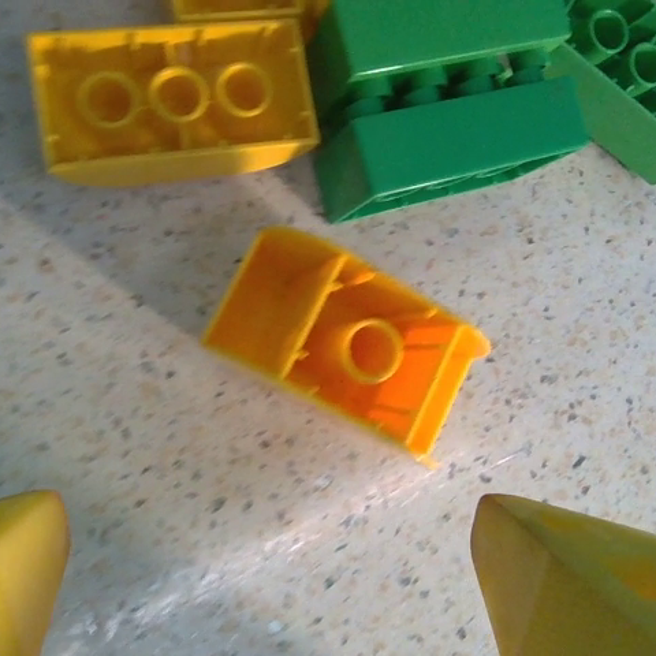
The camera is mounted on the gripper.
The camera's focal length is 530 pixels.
[request] In a per-half count of items, which half's total, right or left, does the yellow brick at column 172, row 103 add to?
[reply] left
[request] Suppose something hits the yellow brick at column 172, row 103 on the side opposite the orange lego at column 343, row 342. Does the yellow brick at column 172, row 103 move right or left in the image?
[reply] right
